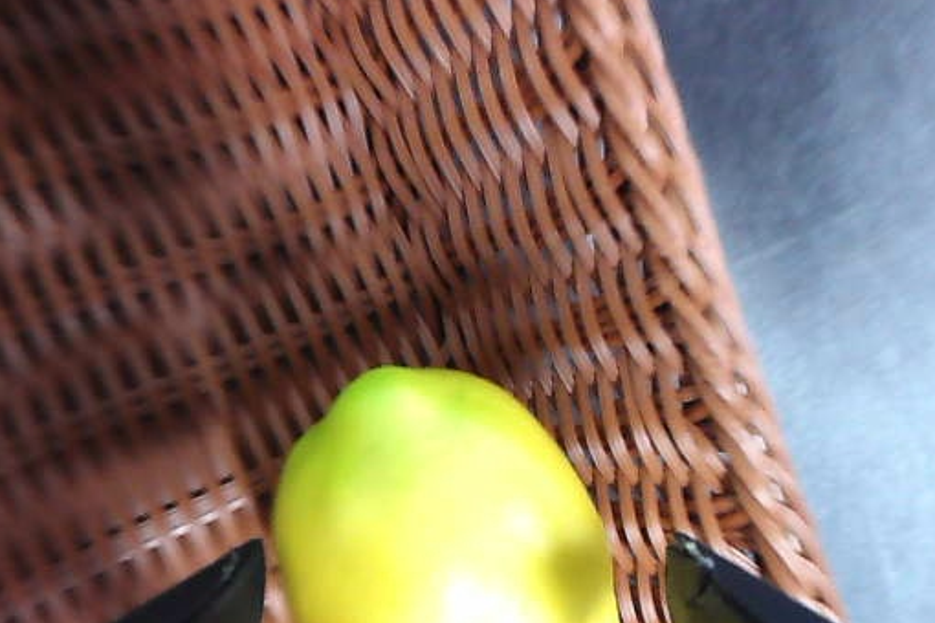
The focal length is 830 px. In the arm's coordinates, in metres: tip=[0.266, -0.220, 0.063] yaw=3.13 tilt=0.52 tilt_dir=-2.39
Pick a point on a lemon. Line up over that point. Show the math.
Lemon: at (444, 572)
Spot straight below the gripper: (468, 565)
Gap right in the picture ≈ -0.007 m
Gap up in the picture ≈ 0.001 m
Picture right, in the arm's axes = (cos(yaw), sin(yaw)) = (cos(3.13), sin(3.13)) = (-1.000, 0.012)
Picture up, in the arm's axes = (-sin(yaw), cos(yaw)) = (-0.012, -1.000)
Move = gap right * picture right + gap up * picture up = -0.007 * (-1.000, 0.012) + 0.001 * (-0.012, -1.000) = (0.007, -0.001) m
Goal = tip + move = (0.266, -0.220) + (0.007, -0.001) = (0.273, -0.221) m
Distance to move = sqrt(0.007^2 + (-0.001)^2) = 0.007 m
Lined up before the move (within 0.02 m)? 0.007 < 0.02, so yes
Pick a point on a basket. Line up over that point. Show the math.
Basket: at (235, 231)
Spot straight below the gripper: (468, 565)
Gap right in the picture ≈ -0.030 m
Gap up in the picture ≈ 0.060 m
Picture right, in the arm's axes = (cos(yaw), sin(yaw)) = (cos(3.13), sin(3.13)) = (-1.000, 0.012)
Picture up, in the arm's axes = (-sin(yaw), cos(yaw)) = (-0.012, -1.000)
Move = gap right * picture right + gap up * picture up = -0.030 * (-1.000, 0.012) + 0.060 * (-0.012, -1.000) = (0.029, -0.060) m
Goal = tip + move = (0.266, -0.220) + (0.029, -0.060) = (0.295, -0.280) m
Distance to move = sqrt(0.029^2 + (-0.060)^2) = 0.067 m
Lined up before the move (within 0.02 m)? 0.067 >= 0.02, so no
